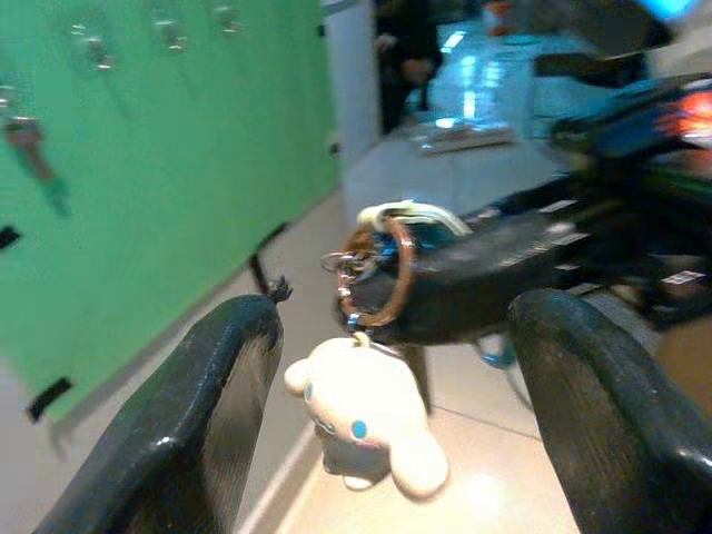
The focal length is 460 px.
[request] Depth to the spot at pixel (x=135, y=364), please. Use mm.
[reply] 502 millimeters
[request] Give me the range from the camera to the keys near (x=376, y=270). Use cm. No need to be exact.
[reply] 14 centimeters
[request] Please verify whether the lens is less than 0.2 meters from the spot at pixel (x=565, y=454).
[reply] yep
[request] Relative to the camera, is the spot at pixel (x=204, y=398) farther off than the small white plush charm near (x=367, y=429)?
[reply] nope
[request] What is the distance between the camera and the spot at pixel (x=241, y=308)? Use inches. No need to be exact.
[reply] 3 inches
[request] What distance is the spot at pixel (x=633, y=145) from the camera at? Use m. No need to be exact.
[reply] 0.12 meters
